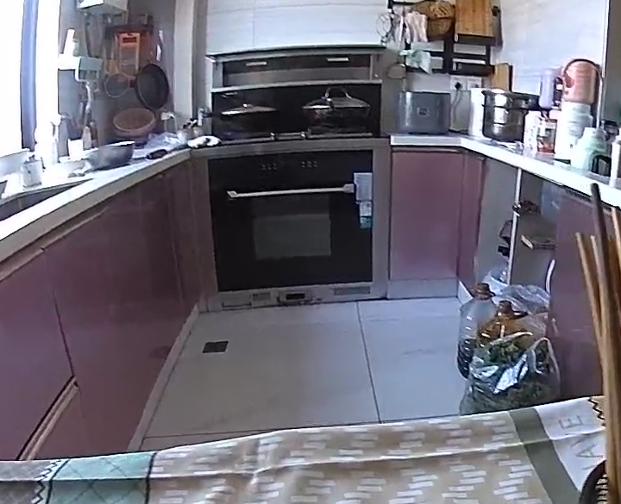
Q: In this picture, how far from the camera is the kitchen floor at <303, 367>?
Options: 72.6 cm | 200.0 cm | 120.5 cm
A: 200.0 cm
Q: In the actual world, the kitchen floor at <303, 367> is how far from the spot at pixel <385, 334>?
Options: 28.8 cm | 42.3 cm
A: 42.3 cm
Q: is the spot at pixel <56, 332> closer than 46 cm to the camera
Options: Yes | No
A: No
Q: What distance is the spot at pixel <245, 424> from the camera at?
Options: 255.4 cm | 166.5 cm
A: 166.5 cm
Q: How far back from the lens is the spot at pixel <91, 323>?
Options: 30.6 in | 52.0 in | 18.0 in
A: 52.0 in
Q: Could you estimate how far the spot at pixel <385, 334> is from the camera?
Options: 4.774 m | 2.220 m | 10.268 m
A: 2.220 m
